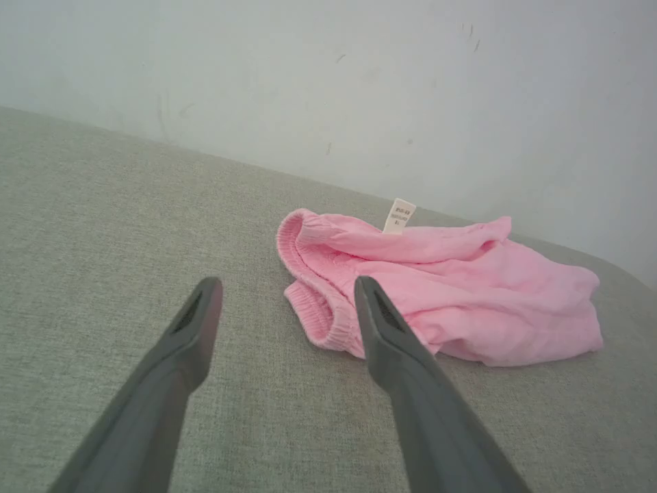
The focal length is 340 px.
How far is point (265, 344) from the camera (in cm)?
19.3
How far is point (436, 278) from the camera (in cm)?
24.2
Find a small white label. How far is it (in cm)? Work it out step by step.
Location: (401, 211)
Edge pixels: (392, 233), (406, 201)
Size in the image = √((406 − 392)² + (233 − 201)²) = 35 px
Physical size ≈ 2.5 cm
Depth = focal length × physical size / size in the image = 340 × 2.5 / 35 = 24.3 cm
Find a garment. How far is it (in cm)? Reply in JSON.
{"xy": [495, 307], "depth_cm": 22.1}
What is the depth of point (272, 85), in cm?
49.2
